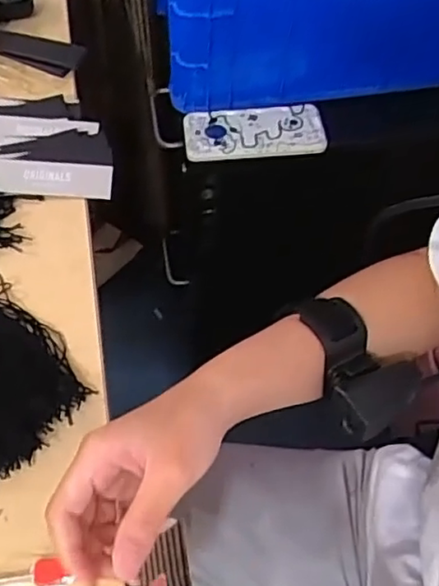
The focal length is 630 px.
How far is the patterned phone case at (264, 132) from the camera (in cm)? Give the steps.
Opposite edges: (184, 139), (324, 127)
Real size ≈ 17.0 cm
Size in the image = √((324 − 184)² + (139 − 127)²) = 141 px
Depth = focal length × real size ÷ size in the image = 630 × 17.0 ÷ 141 = 76.0 cm
